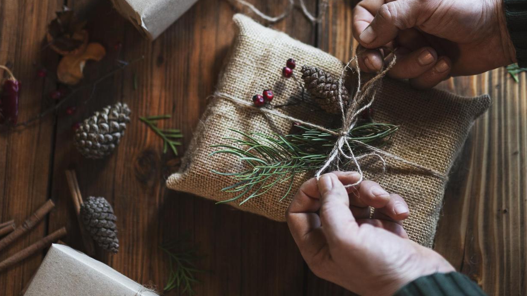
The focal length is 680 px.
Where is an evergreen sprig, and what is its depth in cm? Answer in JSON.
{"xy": [288, 156], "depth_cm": 56.3}
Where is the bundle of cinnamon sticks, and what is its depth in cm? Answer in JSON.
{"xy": [2, 243], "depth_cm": 61.4}
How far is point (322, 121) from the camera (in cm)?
57.9
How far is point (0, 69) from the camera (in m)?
0.64
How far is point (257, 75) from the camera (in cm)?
58.4
